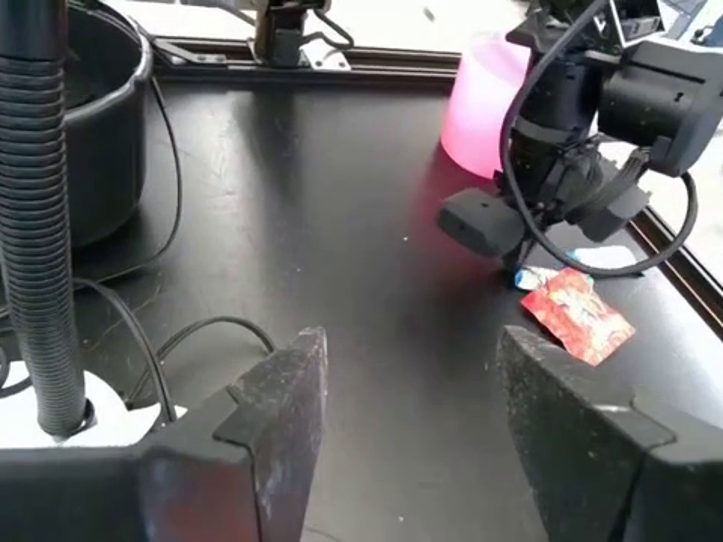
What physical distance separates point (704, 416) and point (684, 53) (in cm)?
30.0

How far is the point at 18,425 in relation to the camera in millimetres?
255

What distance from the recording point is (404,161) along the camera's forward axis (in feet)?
1.797

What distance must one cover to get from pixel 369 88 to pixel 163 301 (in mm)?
409

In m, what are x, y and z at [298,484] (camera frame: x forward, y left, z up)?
(0.081, 0.010, -0.035)

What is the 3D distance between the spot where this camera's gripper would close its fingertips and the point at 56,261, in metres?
0.139

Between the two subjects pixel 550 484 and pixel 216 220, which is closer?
pixel 550 484

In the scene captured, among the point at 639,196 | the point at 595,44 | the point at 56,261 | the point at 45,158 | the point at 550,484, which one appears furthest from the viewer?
the point at 639,196

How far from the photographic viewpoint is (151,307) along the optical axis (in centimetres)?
36.1

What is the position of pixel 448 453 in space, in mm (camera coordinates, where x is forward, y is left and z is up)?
(340, -61, -128)

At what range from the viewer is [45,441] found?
0.250m

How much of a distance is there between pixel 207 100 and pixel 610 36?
405mm

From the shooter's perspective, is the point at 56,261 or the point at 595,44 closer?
the point at 56,261

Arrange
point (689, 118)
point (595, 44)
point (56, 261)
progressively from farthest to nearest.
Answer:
point (595, 44)
point (689, 118)
point (56, 261)

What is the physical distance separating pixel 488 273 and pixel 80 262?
13.64 inches

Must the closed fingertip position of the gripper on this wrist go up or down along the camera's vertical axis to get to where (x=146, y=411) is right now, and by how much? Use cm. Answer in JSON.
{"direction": "down", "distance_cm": 5.6}

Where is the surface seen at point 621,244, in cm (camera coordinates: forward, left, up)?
(54.5, -29.4, 3.0)

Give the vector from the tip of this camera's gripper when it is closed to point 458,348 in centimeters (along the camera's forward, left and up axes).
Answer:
(29.1, -6.7, -4.6)

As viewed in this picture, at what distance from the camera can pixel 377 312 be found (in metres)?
0.405

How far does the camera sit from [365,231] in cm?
46.4

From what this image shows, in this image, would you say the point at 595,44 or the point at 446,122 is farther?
the point at 446,122

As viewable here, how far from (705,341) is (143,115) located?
54.1 centimetres

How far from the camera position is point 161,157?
46.5 centimetres

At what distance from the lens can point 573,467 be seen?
0.252 feet

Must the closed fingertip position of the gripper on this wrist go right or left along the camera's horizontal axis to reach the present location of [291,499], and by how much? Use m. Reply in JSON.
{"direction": "left", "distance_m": 0.023}

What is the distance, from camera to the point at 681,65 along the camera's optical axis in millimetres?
299

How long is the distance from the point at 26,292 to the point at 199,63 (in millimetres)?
441
